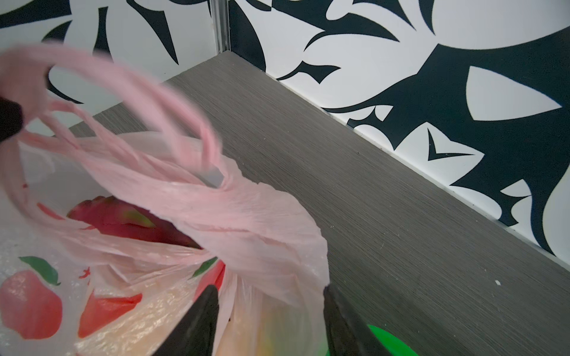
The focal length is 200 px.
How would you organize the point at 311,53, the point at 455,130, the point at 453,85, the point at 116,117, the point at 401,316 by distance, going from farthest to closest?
the point at 311,53 > the point at 116,117 > the point at 455,130 > the point at 453,85 > the point at 401,316

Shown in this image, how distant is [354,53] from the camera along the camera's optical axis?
39.1cm

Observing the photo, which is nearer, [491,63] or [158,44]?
[491,63]

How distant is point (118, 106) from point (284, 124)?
0.34 m

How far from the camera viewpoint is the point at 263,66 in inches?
21.54

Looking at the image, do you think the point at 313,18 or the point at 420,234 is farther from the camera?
the point at 313,18

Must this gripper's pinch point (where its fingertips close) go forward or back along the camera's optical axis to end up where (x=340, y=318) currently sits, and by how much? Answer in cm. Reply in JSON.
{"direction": "back", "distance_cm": 2.2}

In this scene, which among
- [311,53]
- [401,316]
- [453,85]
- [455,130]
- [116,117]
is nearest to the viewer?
[401,316]

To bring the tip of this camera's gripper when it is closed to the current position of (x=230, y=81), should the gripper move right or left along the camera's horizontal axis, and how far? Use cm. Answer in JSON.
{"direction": "left", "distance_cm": 9.9}

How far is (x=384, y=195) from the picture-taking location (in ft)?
1.20

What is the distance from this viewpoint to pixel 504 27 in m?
0.26

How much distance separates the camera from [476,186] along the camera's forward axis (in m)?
0.38

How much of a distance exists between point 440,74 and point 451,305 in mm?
334

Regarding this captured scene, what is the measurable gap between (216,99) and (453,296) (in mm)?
533

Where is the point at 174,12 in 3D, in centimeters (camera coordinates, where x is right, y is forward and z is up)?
(-22.4, 45.8, 36.2)

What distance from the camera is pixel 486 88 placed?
304mm

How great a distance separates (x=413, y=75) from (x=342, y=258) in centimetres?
32.3

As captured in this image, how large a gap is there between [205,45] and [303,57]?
293 mm

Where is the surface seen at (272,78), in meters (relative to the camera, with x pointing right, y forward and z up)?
(0.000, 0.549, 0.263)

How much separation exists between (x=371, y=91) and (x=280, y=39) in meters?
0.24

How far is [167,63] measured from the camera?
513mm

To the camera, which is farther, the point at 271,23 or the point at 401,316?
the point at 271,23

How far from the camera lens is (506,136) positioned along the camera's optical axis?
318 mm

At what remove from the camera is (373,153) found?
41.6cm

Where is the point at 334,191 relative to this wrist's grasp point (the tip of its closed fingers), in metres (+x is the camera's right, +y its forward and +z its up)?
(0.113, 0.265, 0.031)

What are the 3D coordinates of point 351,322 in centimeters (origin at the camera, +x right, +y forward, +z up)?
(2.7, 6.8, -4.5)

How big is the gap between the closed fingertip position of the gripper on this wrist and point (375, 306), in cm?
25.5
